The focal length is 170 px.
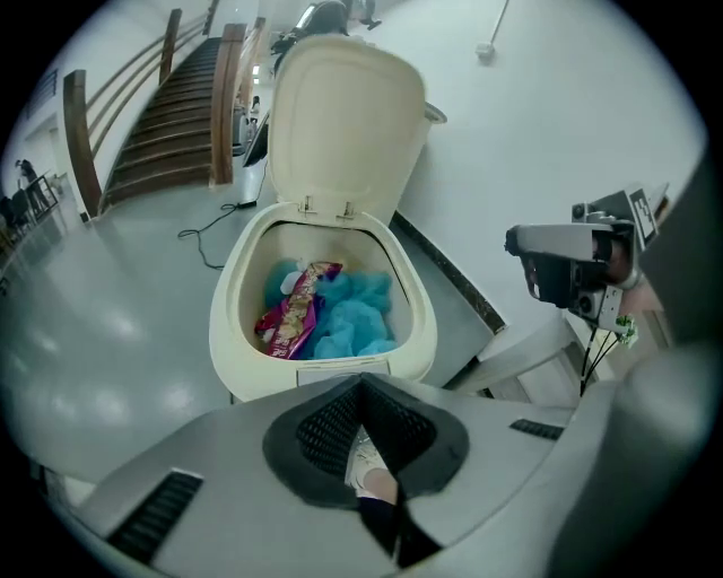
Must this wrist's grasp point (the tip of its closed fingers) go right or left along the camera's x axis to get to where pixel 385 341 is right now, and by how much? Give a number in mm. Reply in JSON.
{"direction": "right", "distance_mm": 24}

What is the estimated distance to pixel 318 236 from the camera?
0.298m

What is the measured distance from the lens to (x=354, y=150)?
0.670 ft

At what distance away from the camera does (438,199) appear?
100.9cm

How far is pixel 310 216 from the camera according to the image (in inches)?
10.32

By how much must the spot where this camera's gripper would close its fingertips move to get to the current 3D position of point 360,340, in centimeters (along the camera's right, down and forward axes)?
(-0.9, 1.9, 11.7)

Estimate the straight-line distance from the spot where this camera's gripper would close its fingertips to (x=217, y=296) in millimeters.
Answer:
152

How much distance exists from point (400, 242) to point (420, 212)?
27.5 centimetres

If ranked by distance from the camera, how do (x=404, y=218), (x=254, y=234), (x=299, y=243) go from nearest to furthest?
(x=254, y=234)
(x=299, y=243)
(x=404, y=218)

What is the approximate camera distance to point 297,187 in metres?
0.232

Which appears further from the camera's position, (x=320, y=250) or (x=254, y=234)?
(x=320, y=250)

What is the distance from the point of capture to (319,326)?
0.250 m

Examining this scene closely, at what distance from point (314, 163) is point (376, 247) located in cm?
16.7

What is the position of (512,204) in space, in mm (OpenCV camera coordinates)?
(763, -419, 645)

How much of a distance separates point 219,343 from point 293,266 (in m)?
0.233

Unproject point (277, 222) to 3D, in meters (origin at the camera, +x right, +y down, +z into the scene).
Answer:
(-0.135, -0.104, 0.249)

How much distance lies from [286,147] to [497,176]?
102.4 centimetres

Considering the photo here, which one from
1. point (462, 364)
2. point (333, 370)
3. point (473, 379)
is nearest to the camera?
point (333, 370)

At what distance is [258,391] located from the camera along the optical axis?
10.1 cm

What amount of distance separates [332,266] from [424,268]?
895mm

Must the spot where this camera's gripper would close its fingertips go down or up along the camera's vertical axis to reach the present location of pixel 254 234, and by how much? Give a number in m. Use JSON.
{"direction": "up", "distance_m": 0.125}

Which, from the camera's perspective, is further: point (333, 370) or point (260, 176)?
point (260, 176)

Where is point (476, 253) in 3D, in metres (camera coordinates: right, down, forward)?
(0.678, -0.202, 0.889)

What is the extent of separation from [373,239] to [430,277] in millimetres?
850

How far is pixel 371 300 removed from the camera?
0.865 feet

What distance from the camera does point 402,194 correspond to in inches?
49.69

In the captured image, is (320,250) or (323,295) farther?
(320,250)
